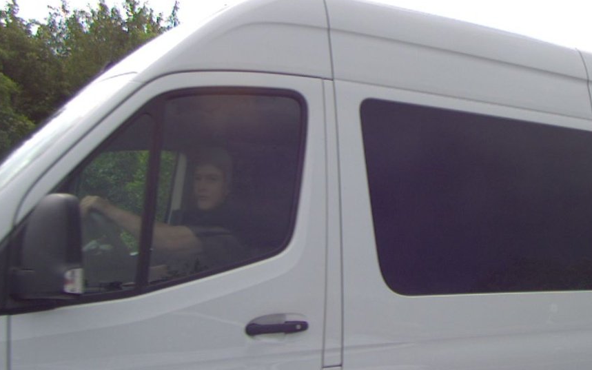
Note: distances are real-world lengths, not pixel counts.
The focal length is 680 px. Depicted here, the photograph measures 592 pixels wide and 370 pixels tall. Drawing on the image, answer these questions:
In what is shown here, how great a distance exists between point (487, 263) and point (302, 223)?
2.98 ft

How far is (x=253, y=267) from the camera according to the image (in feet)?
8.21

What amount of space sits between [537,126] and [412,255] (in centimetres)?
98

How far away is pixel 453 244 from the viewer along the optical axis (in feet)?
10.0

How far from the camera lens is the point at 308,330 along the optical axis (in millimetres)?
2515

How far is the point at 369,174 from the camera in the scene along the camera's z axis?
276 cm

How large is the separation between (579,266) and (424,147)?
3.15ft

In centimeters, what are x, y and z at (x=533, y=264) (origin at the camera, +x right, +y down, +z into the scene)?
(109, 35, 302)

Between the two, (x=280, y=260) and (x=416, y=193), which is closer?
(x=280, y=260)

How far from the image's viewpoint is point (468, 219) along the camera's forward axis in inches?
117

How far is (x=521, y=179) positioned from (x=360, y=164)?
0.84 m

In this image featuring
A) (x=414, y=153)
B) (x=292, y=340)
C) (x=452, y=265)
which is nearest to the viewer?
(x=292, y=340)

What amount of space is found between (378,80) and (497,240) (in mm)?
1017

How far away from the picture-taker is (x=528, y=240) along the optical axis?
3054 mm

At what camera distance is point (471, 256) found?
9.44ft

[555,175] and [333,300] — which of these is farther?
[555,175]

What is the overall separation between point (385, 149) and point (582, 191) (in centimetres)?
113

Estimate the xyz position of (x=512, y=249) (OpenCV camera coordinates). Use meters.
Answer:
(1.00, 0.28, 3.03)

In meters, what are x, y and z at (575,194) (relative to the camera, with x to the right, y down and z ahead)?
(1.33, 0.04, 3.14)

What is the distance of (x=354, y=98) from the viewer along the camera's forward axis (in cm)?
342

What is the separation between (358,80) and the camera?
3.67 m

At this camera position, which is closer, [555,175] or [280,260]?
[280,260]

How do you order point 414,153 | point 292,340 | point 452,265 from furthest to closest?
point 452,265 > point 414,153 > point 292,340
